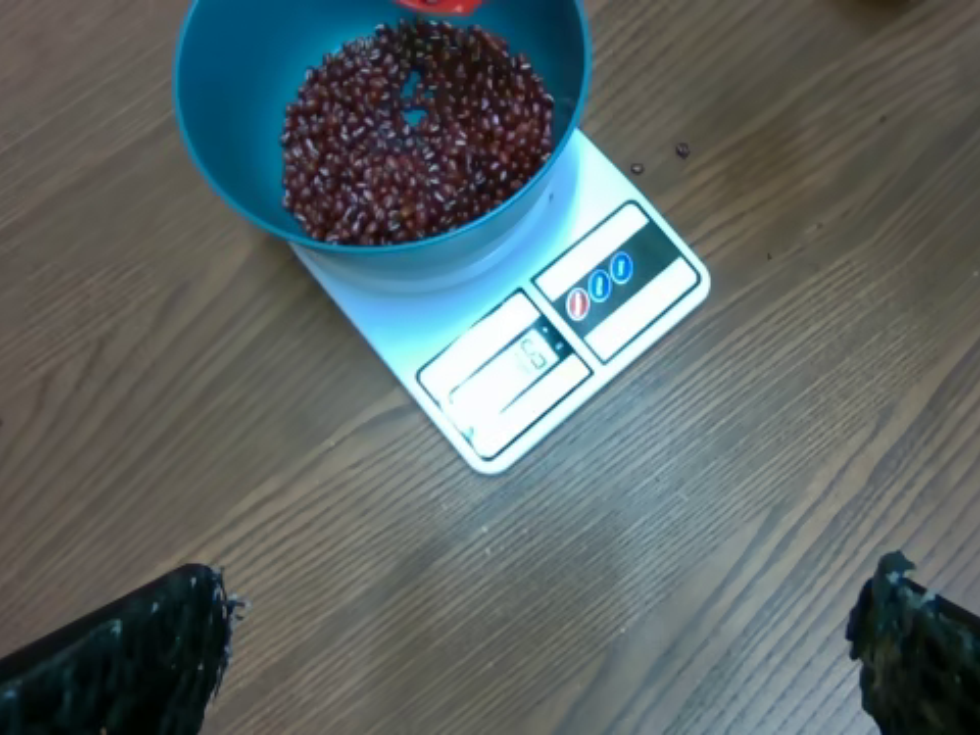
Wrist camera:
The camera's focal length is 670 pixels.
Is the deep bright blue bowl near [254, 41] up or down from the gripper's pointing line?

Up

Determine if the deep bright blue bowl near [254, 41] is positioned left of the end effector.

Yes

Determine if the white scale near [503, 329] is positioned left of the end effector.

Yes

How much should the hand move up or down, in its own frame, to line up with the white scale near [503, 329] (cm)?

Down 5.4 cm

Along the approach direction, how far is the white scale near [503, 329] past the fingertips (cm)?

23.1 cm

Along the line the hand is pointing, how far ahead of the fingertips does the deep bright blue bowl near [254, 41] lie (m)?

0.263 m

